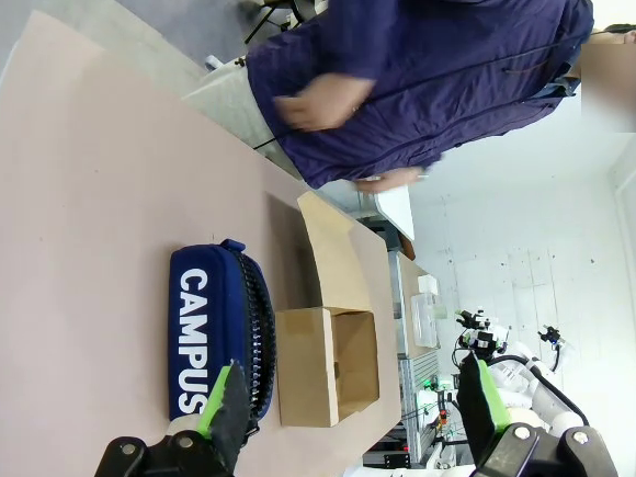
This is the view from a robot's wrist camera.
> What is the distance between the camera and the pouch at [213, 331]?
389mm.
> From where this photo was taken, how far away is the spot at pixel [200, 32]?
1884mm.
> What distance separates the spot at pixel [200, 32] from the pouch at [213, 331]?
1994mm.
> Find the distance between the spot at pixel [202, 457] and the spot at pixel [609, 371].
3887mm.
